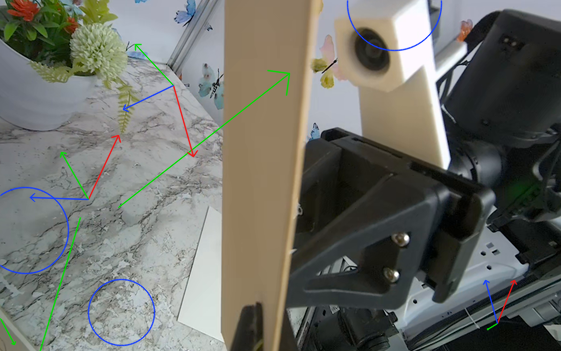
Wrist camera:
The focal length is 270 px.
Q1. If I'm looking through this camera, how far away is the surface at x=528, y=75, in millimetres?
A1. ~144 mm

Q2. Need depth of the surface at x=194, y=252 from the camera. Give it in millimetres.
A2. ~453 mm

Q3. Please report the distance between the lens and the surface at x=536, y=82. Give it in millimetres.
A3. ~143 mm

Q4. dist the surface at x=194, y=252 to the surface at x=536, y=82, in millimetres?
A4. ~444 mm

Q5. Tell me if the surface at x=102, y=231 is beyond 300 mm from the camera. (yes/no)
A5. yes

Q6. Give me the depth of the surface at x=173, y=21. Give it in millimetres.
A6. ~745 mm

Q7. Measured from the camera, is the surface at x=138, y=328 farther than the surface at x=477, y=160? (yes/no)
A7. yes

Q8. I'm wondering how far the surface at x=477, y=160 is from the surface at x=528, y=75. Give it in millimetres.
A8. ~46 mm

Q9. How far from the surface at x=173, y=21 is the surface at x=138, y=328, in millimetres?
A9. ~740 mm

